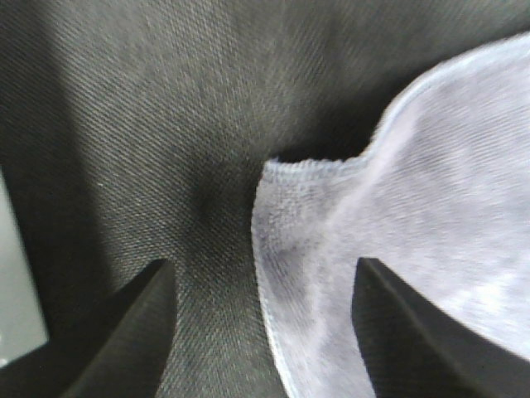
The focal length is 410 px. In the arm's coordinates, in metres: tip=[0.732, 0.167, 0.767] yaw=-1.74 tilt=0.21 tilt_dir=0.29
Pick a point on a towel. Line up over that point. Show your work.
Towel: pixel (331, 240)
Going straight down, the gripper lands at: (270, 249)
Offset right in the image ~ 0.023 m
Offset up in the image ~ 0.004 m
Image right, in the arm's axes = (cos(yaw), sin(yaw)) = (cos(-1.74), sin(-1.74)) = (-0.168, -0.986)
Image up, in the arm's axes = (-sin(yaw), cos(yaw)) = (0.986, -0.168)
Move = offset right * image right + offset up * image up = 0.023 * (-0.168, -0.986) + 0.004 * (0.986, -0.168) = (0.000, -0.023) m
Goal = tip + move = (0.732, 0.167) + (0.000, -0.023) = (0.732, 0.144) m
Distance to move = sqrt(0.000**2 + (-0.023)**2) = 0.023 m
Lined up before moving (within 0.02 m)? 0.023 >= 0.02, so no
